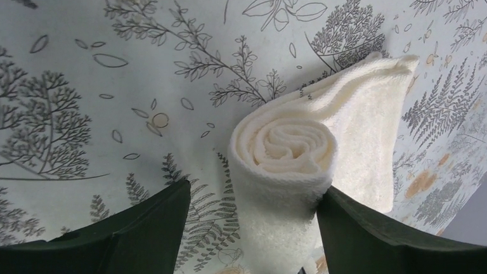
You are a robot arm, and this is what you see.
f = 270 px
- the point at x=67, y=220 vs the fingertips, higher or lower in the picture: lower
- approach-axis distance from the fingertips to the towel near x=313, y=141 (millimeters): 15
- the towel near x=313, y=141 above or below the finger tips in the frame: above
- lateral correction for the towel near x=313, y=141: right
